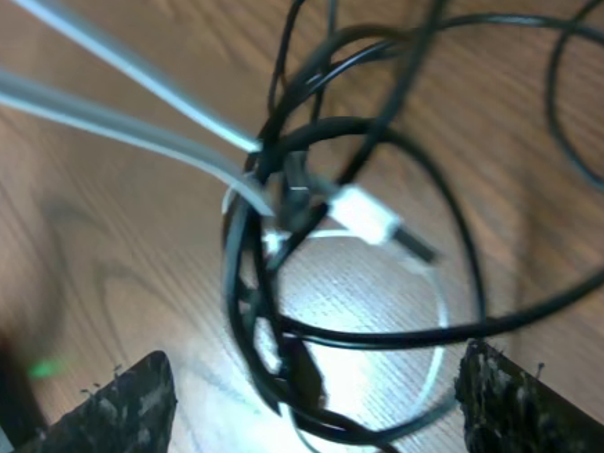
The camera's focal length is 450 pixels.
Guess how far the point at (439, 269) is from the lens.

27.2 centimeters

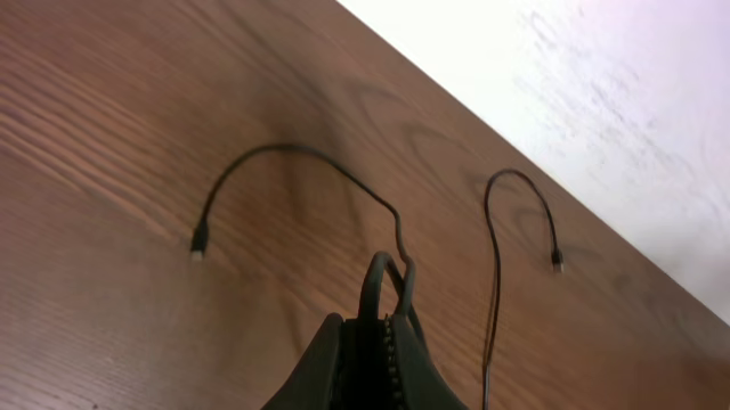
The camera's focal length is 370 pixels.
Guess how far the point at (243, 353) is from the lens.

31.7 centimeters

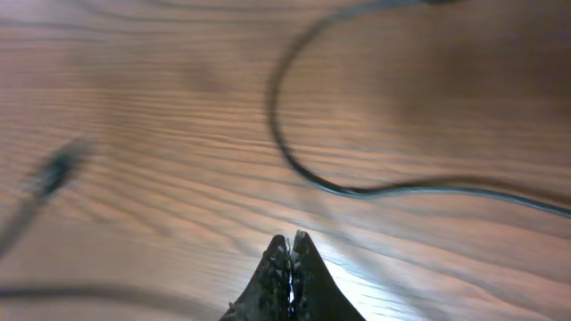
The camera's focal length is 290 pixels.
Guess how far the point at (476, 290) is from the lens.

17.7 centimeters

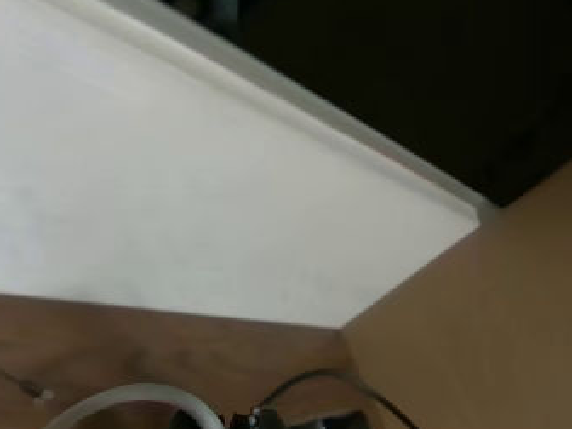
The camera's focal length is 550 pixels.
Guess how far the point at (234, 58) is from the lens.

53.7 centimeters

